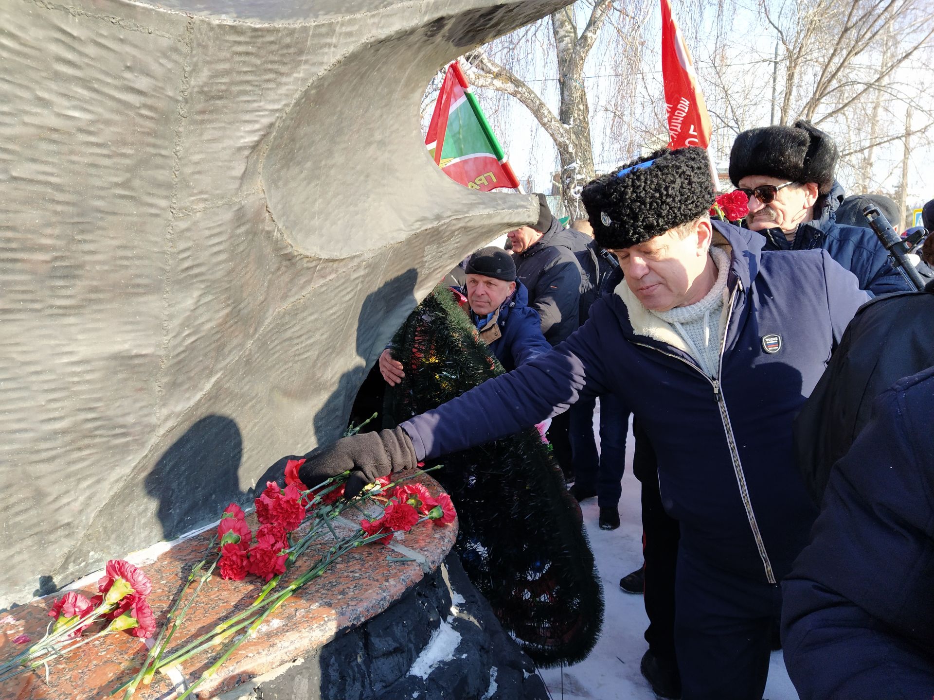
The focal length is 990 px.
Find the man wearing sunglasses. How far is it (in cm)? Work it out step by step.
Position in the image: (804, 200)
Edges: (743, 132), (888, 291)
Apparent span = sqrt((888 - 743)^2 + (291 - 132)^2) = 215 px
Physical span ≈ 55.0 cm
Depth = focal length * physical span / apparent span = 990 * 55.0 / 215 = 253.3 cm
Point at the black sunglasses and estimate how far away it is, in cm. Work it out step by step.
Position in the image: (763, 192)
Edges: (737, 191), (794, 183)
Apparent span = sqrt((794 - 737)^2 + (191 - 183)^2) = 58 px
Physical span ≈ 14.8 cm
Depth = focal length * physical span / apparent span = 990 * 14.8 / 58 = 252.6 cm
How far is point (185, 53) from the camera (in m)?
1.654
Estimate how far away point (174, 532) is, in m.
1.925
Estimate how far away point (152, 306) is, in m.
1.750
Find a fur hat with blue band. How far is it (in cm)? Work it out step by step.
Position in the image: (649, 197)
Edges: (590, 223), (709, 169)
Apparent span = sqrt((709 - 590)^2 + (223 - 169)^2) = 131 px
Physical span ≈ 26.2 cm
Depth = focal length * physical span / apparent span = 990 * 26.2 / 131 = 198.0 cm
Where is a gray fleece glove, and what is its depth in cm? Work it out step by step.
Position in the image: (361, 459)
Edges: (298, 475), (413, 446)
Apparent span = sqrt((413 - 298)^2 + (475 - 446)^2) = 119 px
Physical span ≈ 23.7 cm
Depth = focal length * physical span / apparent span = 990 * 23.7 / 119 = 197.2 cm
